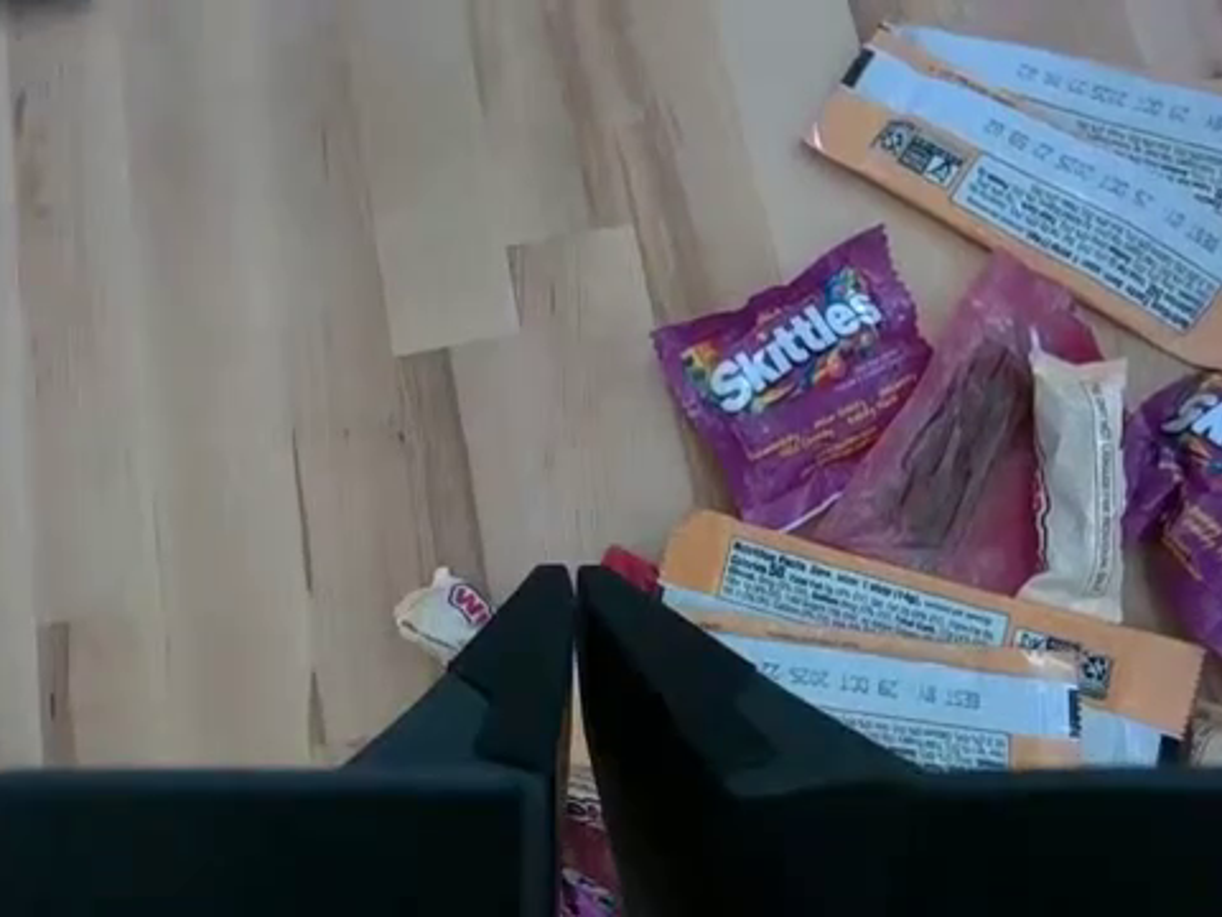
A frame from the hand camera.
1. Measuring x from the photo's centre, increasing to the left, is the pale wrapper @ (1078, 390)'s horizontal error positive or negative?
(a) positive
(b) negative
(b) negative
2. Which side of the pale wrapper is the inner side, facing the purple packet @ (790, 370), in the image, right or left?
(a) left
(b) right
(a) left
